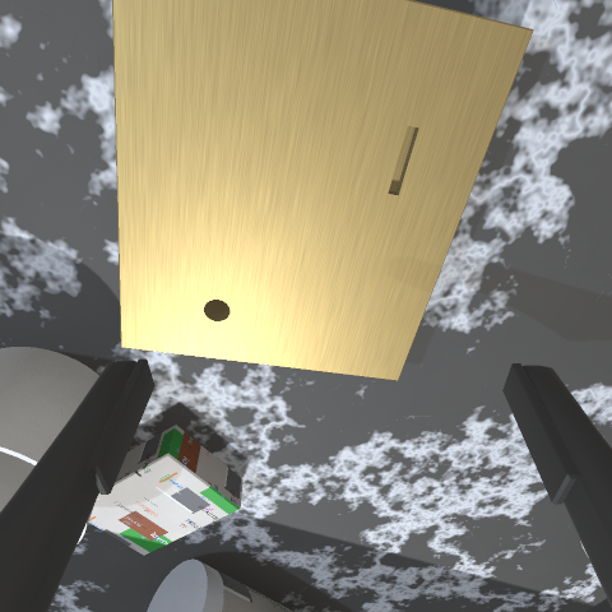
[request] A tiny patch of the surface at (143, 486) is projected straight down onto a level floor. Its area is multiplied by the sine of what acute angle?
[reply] 90 deg
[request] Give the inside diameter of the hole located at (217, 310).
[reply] 0.4 inches
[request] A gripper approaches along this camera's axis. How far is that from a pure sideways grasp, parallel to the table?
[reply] 58 deg
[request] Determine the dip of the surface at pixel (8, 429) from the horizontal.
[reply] 87 deg
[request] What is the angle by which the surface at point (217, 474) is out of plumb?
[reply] 0 deg
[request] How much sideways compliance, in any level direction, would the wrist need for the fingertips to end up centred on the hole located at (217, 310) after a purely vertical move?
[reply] 2.1 inches
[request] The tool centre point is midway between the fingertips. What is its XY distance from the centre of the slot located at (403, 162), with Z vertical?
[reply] 1.6 inches
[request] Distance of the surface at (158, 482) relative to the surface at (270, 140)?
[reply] 7.4 inches
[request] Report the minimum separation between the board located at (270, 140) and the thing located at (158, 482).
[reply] 2.5 inches
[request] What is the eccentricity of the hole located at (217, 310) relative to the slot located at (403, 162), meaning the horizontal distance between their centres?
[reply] 3.7 inches
